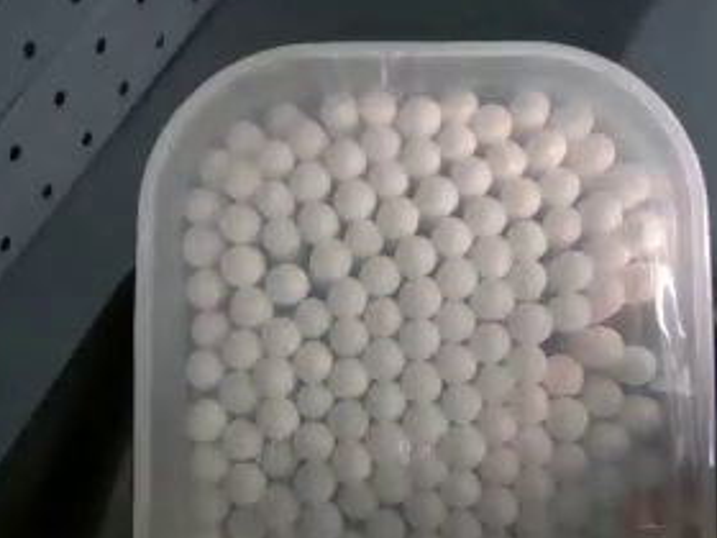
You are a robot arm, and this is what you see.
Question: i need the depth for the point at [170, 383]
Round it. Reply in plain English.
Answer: From the viewpoint of this photo, the point at [170, 383] is 10 centimeters away.

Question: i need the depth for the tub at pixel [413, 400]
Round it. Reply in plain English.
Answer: From the viewpoint of this photo, the tub at pixel [413, 400] is 10 centimeters away.

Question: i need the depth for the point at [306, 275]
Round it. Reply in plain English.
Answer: From the viewpoint of this photo, the point at [306, 275] is 10 centimeters away.

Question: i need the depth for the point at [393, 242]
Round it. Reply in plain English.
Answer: From the viewpoint of this photo, the point at [393, 242] is 10 centimeters away.

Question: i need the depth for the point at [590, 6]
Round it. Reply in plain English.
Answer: From the viewpoint of this photo, the point at [590, 6] is 34 centimeters away.

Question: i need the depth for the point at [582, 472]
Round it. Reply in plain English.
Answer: From the viewpoint of this photo, the point at [582, 472] is 10 centimeters away.

